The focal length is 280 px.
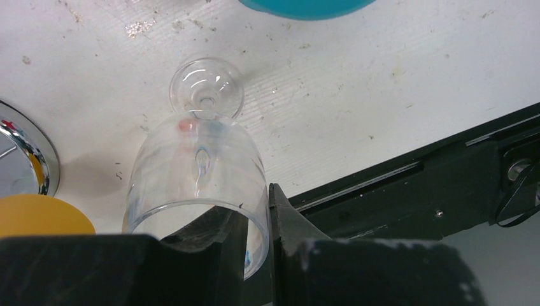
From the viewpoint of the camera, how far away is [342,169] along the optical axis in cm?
32.2

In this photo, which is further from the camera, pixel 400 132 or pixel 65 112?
pixel 400 132

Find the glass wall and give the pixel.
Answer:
(197, 166)

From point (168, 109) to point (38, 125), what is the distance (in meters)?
0.13

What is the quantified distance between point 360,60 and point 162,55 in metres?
0.19

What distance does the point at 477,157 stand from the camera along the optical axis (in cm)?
33.4

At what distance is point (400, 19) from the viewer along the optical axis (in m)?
0.25

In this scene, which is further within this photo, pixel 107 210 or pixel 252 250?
pixel 107 210

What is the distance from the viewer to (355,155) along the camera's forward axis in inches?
12.42

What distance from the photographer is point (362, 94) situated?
0.28 metres

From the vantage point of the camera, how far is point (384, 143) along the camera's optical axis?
0.31 metres

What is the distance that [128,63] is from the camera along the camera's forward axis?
247 mm

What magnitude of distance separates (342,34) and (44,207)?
0.949 ft

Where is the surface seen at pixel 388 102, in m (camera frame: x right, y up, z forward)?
(0.127, 0.057, 0.289)

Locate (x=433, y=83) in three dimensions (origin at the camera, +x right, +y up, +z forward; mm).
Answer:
(172, 75, 284)

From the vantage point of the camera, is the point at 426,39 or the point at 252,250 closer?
the point at 252,250

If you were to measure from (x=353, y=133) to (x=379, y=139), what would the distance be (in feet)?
0.11

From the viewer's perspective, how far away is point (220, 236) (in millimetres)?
76
